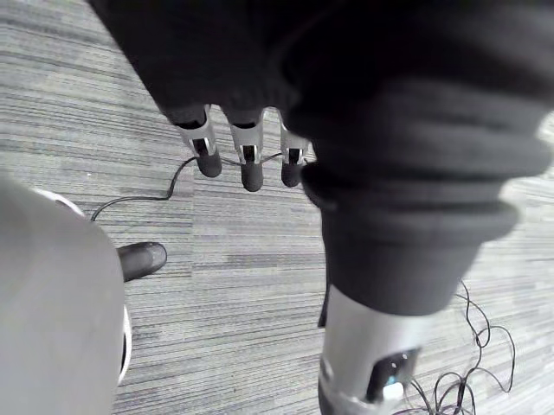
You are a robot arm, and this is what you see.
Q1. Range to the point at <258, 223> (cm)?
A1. 66.6

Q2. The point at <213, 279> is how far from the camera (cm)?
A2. 61.4

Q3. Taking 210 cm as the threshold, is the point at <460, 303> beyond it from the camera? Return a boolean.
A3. False

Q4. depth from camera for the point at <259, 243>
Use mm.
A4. 664

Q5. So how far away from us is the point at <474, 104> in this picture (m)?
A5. 0.055

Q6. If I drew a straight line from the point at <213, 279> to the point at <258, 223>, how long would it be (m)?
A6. 0.172

